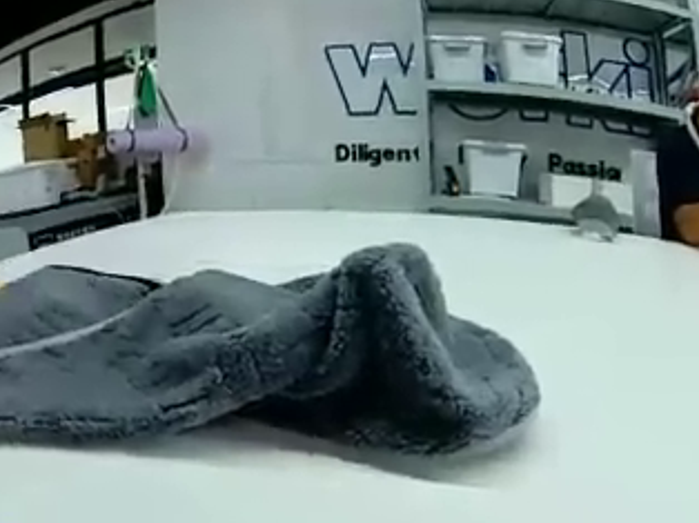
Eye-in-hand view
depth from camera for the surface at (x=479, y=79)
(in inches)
83.3 in
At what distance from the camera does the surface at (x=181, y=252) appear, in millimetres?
725 mm
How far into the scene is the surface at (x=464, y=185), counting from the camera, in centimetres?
243.1 cm
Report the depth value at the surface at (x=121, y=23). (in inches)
129.8 in
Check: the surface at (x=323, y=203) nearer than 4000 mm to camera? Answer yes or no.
Yes
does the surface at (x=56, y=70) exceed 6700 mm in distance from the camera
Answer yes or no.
No
